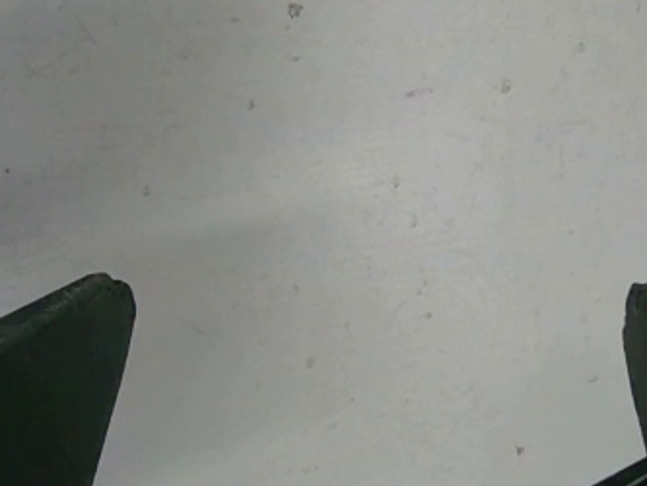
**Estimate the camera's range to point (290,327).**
~27.9 cm

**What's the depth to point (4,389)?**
~10.9 cm

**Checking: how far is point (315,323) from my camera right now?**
~28.4 cm

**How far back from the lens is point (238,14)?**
~24.2 cm

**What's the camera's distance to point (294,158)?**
~26.4 cm

